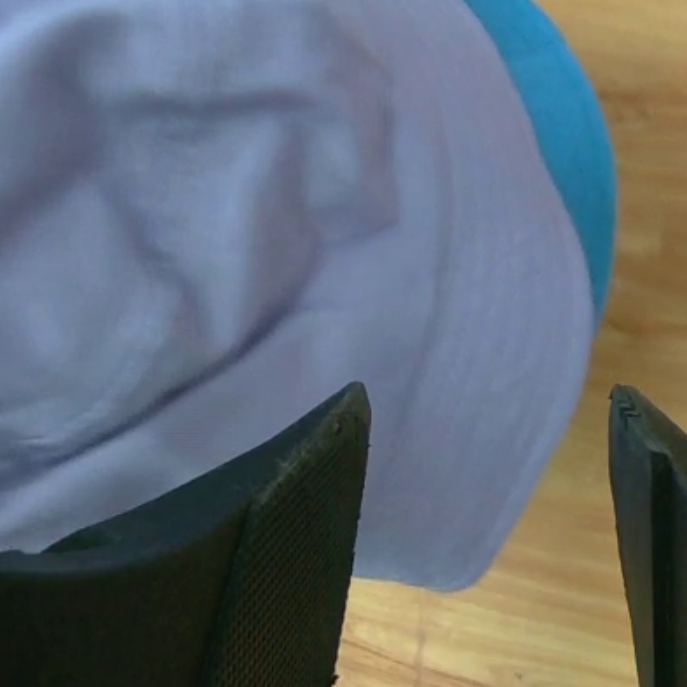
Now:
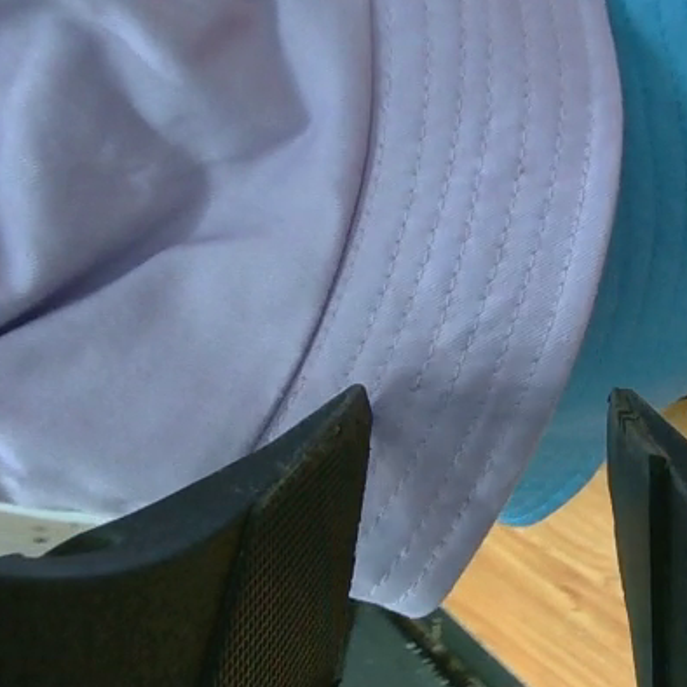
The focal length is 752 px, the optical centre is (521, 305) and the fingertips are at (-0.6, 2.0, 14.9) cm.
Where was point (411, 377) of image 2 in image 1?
[473, 417]
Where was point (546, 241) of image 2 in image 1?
[556, 319]
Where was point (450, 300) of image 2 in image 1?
[501, 360]
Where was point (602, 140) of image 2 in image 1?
[574, 255]
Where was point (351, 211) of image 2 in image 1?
[435, 289]
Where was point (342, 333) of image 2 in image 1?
[431, 381]
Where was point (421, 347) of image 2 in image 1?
[481, 392]
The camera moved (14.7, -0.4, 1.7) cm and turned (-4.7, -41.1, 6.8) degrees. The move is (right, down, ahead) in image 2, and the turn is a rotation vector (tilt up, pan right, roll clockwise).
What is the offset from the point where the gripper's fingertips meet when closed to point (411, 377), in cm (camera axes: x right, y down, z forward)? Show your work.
Same point in image 1: (473, 417)
Lens distortion: small
With the camera's turn undone = (473, 417) rotated by (4.7, 41.1, -6.8) degrees = (1108, 340)
Disparity in x = 1108 - 411 = 697 px
Pixels from centre = 1108 - 521 = 587 px
Depth = (focal length * move right - pixels from centre * move ahead) / disparity = (752 * 14.7 - 587 * 1.7) / 697 = (11054.4 - 997.9) / 697 = 10056.5 / 697 = 14.4 cm
Right of the camera = (x - centre x) * depth / focal length = (411 - 521) * 14.4 / 752 = -2.1 cm
Down from the camera = (y - centre y) * depth / focal length = (377 - 305) * 14.4 / 752 = 1.4 cm
From the fingertips = (right, down, depth) - fingertips = (-2.1, 1.4, 14.4) - (-0.6, 2.0, 14.9) = (-1.5, -0.6, -0.5) cm
Is that point where the fingertips would close? yes
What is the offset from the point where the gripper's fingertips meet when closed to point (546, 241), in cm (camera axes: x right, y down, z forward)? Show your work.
Same point in image 1: (556, 319)
Lens distortion: small
With the camera's turn undone = (556, 319) rotated by (4.7, 41.1, -6.8) degrees = (1239, 200)
Disparity in x = 1239 - 546 = 693 px
Pixels from centre = 1239 - 521 = 718 px
Depth = (focal length * move right - pixels from centre * move ahead) / disparity = (752 * 14.7 - 718 * 1.7) / 693 = (11054.4 - 1220.6) / 693 = 9833.8 / 693 = 14.2 cm
Right of the camera = (x - centre x) * depth / focal length = (546 - 521) * 14.2 / 752 = 0.5 cm
Down from the camera = (y - centre y) * depth / focal length = (241 - 305) * 14.2 / 752 = -1.2 cm
From the fingertips = (right, down, depth) - fingertips = (0.5, -1.2, 14.2) - (-0.6, 2.0, 14.9) = (1.1, -3.2, -0.7) cm
Is that point where the fingertips would close? no
